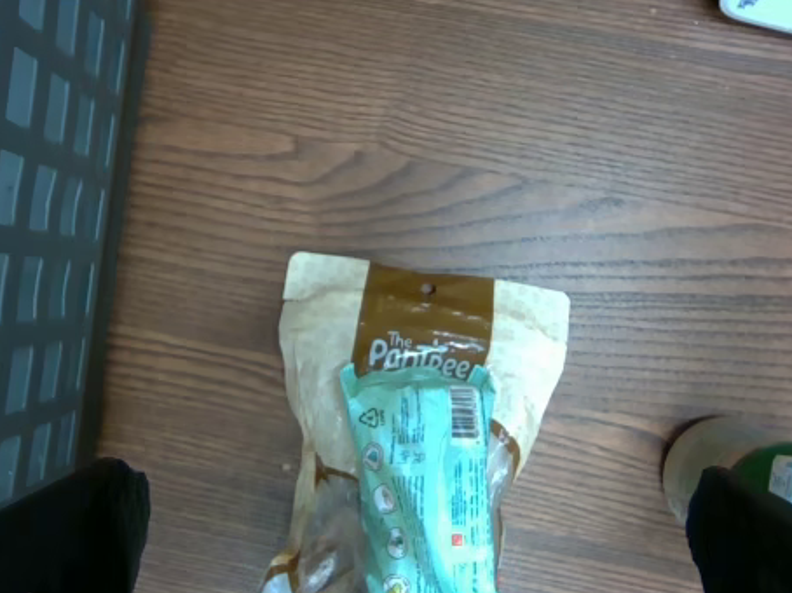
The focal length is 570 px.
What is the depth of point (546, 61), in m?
0.316
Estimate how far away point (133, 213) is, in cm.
31.8
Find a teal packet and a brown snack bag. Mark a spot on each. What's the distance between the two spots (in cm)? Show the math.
Teal packet: at (419, 412), depth ~ 26.5 cm
Brown snack bag: at (381, 318), depth ~ 29.2 cm
Offset across the image ~ 4.7 cm
Depth offset = 29.2 - 26.5 = 2.7 cm
Total distance = sqrt(offset across the image**2 + depth offset**2) = sqrt(4.7**2 + 2.7**2) = 5.4 cm
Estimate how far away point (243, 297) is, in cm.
31.7
